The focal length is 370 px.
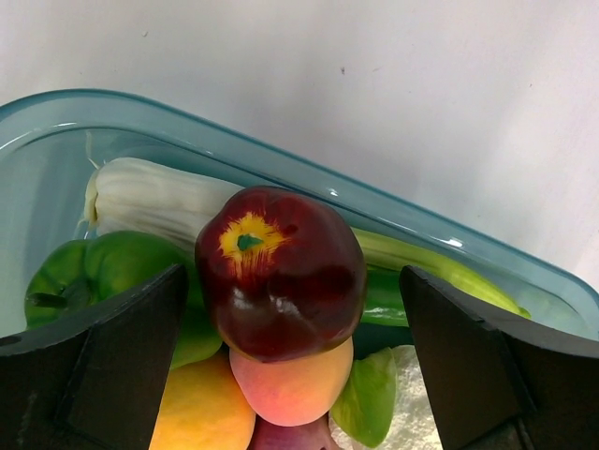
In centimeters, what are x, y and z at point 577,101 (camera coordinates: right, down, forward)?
(18.6, -8.5, 24.2)

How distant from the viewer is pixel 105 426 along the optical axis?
8.6cm

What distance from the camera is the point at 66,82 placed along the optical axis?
212 mm

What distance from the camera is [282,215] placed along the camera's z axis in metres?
0.136

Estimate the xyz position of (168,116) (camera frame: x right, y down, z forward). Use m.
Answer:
(-0.054, -0.045, 0.148)

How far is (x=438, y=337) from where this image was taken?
112mm

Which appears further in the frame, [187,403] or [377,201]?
[187,403]

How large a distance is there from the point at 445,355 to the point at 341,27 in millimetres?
192

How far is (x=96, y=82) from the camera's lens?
214 millimetres

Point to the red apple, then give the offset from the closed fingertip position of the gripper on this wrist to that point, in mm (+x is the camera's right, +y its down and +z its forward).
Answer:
[281,272], offset (-5, -4, -18)

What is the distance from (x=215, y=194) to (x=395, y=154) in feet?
0.401

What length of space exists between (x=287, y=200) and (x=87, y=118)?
9.0 centimetres

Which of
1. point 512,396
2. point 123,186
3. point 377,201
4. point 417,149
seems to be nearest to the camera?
point 512,396

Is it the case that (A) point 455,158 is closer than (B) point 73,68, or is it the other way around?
(B) point 73,68

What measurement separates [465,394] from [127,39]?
0.784 ft

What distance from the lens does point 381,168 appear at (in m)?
0.245

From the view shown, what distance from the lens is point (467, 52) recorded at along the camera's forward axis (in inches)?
8.91

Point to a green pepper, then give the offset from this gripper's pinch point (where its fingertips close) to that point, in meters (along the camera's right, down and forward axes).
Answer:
[103,272], offset (-0.082, -0.001, 0.004)

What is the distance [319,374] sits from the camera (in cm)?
20.7
